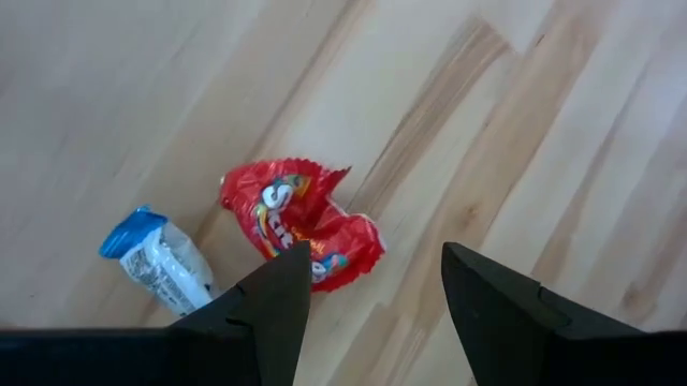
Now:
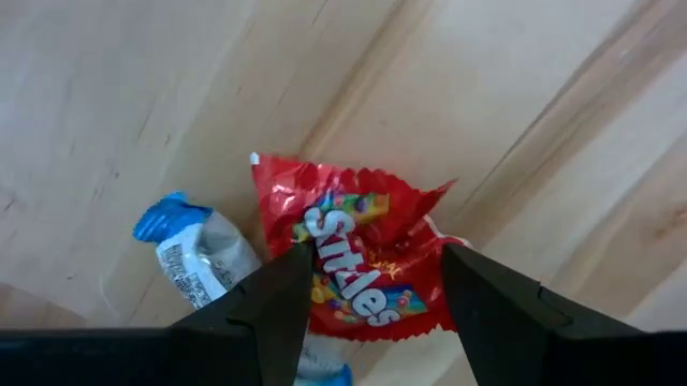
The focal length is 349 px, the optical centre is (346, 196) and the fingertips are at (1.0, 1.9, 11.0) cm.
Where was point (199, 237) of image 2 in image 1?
[160, 237]
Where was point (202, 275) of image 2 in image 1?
[165, 262]
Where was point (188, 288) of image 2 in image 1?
[152, 279]
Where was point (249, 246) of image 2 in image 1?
[195, 246]
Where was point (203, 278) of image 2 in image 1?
[166, 265]
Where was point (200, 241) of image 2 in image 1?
[161, 239]
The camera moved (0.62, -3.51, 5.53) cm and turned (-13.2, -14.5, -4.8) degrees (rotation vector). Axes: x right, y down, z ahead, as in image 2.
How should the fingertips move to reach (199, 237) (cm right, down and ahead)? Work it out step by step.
In image 1: (160, 237)
Lens distortion: small
Corrected for the turn = (160, 237) rotated by (13.2, 14.5, 4.8) degrees = (262, 145)
Shift in y = 145 - 237 = -92 px
Pixels from centre = 145 - 196 = -51 px
Depth = (focal length · move down - pixels from centre · move ahead) / shift = (349 · (-3.51) - (-51) · 5.53) / (-92) = (-1224.99 - (-282.03)) / (-92) = -942.96 / (-92) = 10.2 cm
Right of the camera = (x - centre x) · depth / focal length = (199 - 346) · 10.2 / 349 = -4.3 cm
Down from the camera = (y - centre y) · depth / focal length = (237 - 196) · 10.2 / 349 = 1.2 cm
From the fingertips = (right, down, depth) - fingertips = (-4.3, 1.2, 10.2) - (1.0, 1.9, 11.0) = (-5.3, -0.7, -0.8) cm
Between the fingers? no
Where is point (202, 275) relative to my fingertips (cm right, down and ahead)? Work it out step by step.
In image 1: (165, 262)
Lens distortion: small
Corrected for the turn = (165, 262) rotated by (13.2, 14.5, 4.8) degrees = (266, 168)
Shift in y = 168 - 275 = -107 px
Pixels from centre = 168 - 196 = -28 px
Depth = (focal length · move down - pixels from centre · move ahead) / shift = (349 · (-3.51) - (-28) · 5.53) / (-107) = (-1224.99 - (-154.84)) / (-107) = -1070.15 / (-107) = 10.0 cm
Right of the camera = (x - centre x) · depth / focal length = (202 - 346) · 10.0 / 349 = -4.1 cm
Down from the camera = (y - centre y) · depth / focal length = (275 - 196) · 10.0 / 349 = 2.3 cm
From the fingertips = (right, down, depth) - fingertips = (-4.1, 2.3, 10.0) - (1.0, 1.9, 11.0) = (-5.1, 0.4, -1.0) cm
Between the fingers? no
